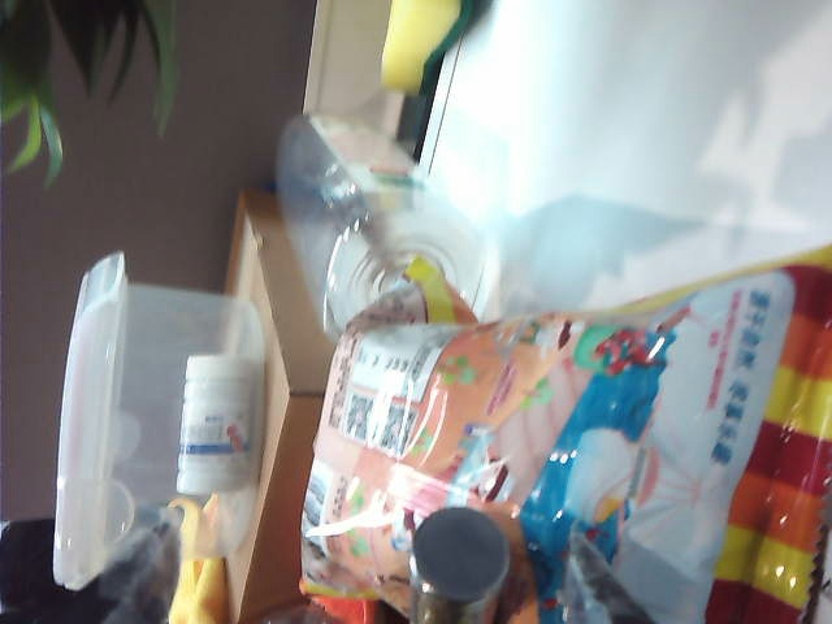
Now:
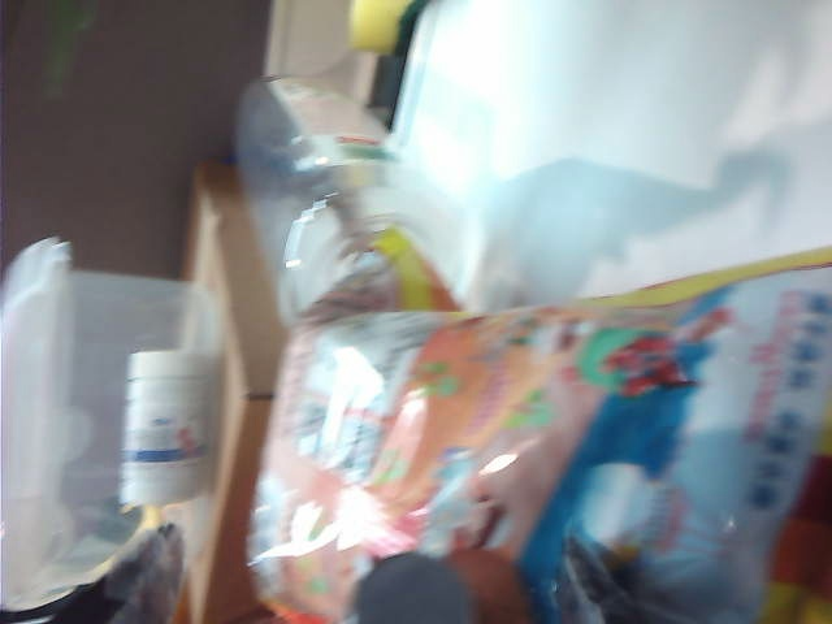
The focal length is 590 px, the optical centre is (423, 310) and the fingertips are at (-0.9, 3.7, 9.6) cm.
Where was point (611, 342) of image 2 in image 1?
[598, 336]
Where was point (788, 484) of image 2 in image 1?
[739, 442]
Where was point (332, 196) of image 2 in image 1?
[364, 220]
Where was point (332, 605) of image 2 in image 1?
[371, 565]
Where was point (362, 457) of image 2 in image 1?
[395, 437]
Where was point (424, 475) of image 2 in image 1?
[447, 447]
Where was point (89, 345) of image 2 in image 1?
[143, 351]
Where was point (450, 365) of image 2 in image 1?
[469, 360]
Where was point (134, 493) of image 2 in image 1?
[189, 483]
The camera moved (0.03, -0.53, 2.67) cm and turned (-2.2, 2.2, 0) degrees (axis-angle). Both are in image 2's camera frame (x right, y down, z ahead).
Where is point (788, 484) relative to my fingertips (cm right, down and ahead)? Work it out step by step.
Match in image 1: (739, 442)
Lens distortion: small
Corrected for the turn = (739, 442) rotated by (2.2, -2.2, 0) degrees = (708, 416)
Disparity in x = 708 − 788 = -80 px
Pixels from centre = 708 − 423 = 285 px
Depth = (focal length × move right − pixels from centre × move ahead) / disparity = (590 × 0.03 − 285 × 2.67) / (-80) = (17.7 − 760.95) / (-80) = -743.25 / (-80) = 9.3 cm
Right of the camera = (x − centre x) × depth / focal length = (788 − 423) × 9.3 / 590 = 5.8 cm
Down from the camera = (y − centre y) × depth / focal length = (484 − 310) × 9.3 / 590 = 2.7 cm
Offset = (right, down, depth) − fingertips = (5.8, 2.7, 9.3) − (-0.9, 3.7, 9.6) = (6.7, -1.0, -0.3) cm
Between the fingers? no
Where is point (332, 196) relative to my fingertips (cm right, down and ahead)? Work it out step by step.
Match in image 1: (364, 220)
Lens distortion: small
Corrected for the turn = (364, 220) rotated by (2.2, -2.2, 0) degrees = (341, 196)
Disparity in x = 341 − 332 = 9 px, too small to triangulate
Depth ≈ 21.7 cm
Right of the camera = (x − centre x) × depth / focal length = (332 − 423) × 21.7 / 590 = -3.3 cm
Down from the camera = (y − centre y) × depth / focal length = (196 − 310) × 21.7 / 590 = -4.2 cm
Offset = (right, down, depth) − fingertips = (-3.3, -4.2, 21.7) − (-0.9, 3.7, 9.6) = (-2.4, -7.9, 12.1) cm
Between the fingers? no
